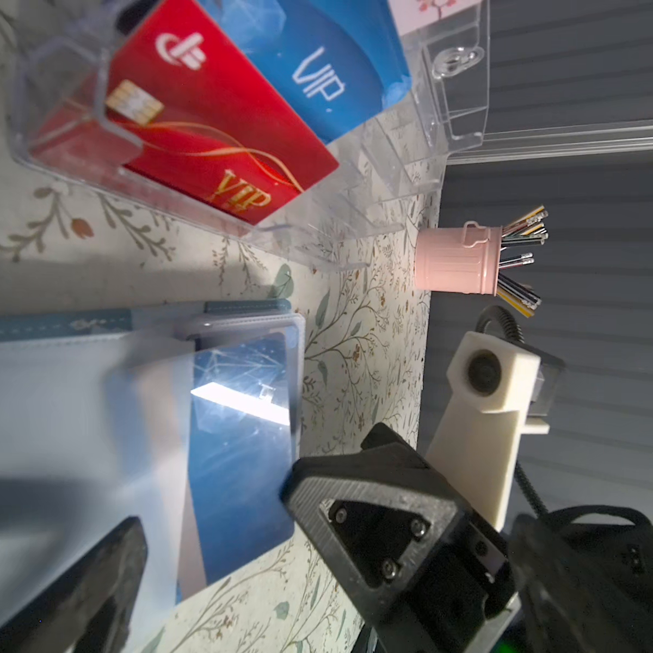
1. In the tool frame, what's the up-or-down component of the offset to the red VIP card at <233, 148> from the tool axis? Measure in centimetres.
up by 8.3
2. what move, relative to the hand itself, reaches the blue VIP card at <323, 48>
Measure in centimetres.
right by 0.1, up by 10.8 and forward by 7.0
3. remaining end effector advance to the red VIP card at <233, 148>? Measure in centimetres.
6.6
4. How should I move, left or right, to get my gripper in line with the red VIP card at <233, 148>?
left
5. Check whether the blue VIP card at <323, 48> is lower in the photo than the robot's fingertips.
no
